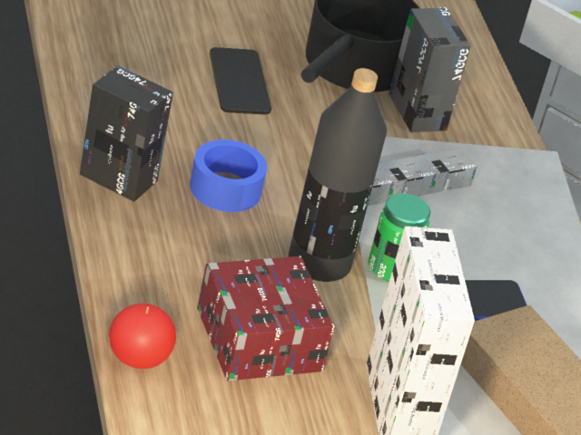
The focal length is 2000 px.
> Of the bottle at (339,180) and the spot at pixel (104,4), which sits deeper in the scene?
the spot at pixel (104,4)
> Relative to the phone at (240,81), how far back does the spot at pixel (32,256) sit?
0.55 meters
> please estimate depth for the box at (419,334)
2.31 meters
> Tell me the distance between the camera and the spot at pixel (358,198).
2.60 meters
> Can you tell me whether the spot at pixel (498,125) or the spot at pixel (163,382) is closer to the camera?
the spot at pixel (163,382)
